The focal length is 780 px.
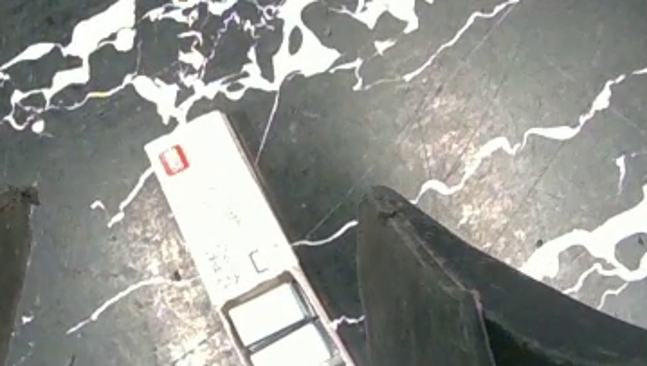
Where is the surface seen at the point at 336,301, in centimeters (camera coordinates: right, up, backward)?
(0.3, -3.8, -25.8)

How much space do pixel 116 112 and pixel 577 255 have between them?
0.156 metres

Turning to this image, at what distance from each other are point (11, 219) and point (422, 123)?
152 mm

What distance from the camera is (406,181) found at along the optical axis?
25.7cm

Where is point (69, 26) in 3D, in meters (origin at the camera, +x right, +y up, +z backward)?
(-0.090, 0.055, -0.265)

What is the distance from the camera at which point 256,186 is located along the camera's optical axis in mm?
243

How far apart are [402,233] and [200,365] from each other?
16.2 cm

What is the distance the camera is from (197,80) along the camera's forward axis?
0.262 metres

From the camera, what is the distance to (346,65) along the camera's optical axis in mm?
259

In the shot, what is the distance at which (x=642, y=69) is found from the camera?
0.253 metres

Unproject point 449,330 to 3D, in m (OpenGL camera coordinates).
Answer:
(0.014, -0.017, -0.093)

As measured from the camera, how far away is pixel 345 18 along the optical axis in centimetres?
25.9

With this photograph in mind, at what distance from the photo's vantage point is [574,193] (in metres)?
0.254

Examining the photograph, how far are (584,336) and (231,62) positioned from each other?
0.197 metres

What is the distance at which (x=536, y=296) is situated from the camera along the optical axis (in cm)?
9.5

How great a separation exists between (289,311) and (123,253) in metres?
0.062

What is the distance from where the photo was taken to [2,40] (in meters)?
0.266

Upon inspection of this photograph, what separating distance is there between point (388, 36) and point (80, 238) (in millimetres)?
125
